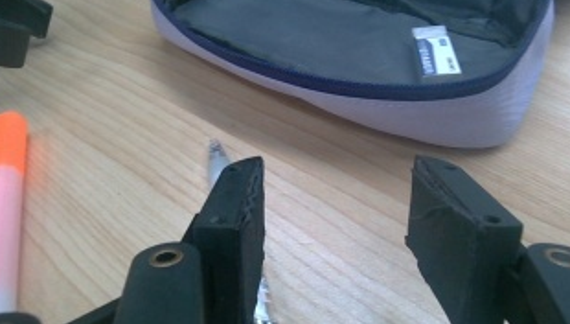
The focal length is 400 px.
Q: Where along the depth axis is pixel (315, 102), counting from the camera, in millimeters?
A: 177 millimeters.
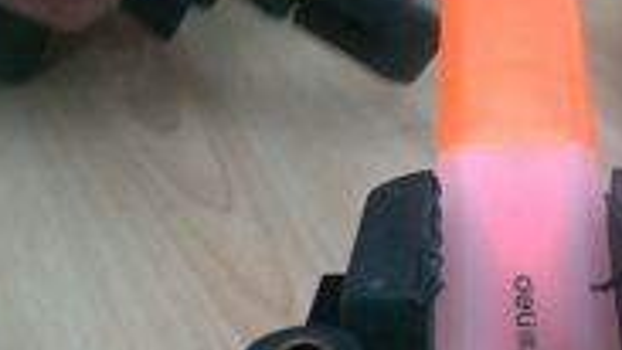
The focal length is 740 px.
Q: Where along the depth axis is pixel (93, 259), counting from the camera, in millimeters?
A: 211 millimeters.
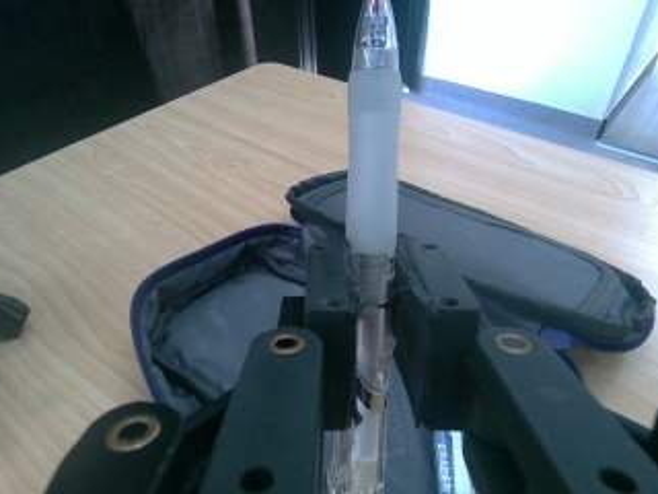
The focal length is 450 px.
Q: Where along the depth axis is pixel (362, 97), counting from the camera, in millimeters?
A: 89 millimeters.
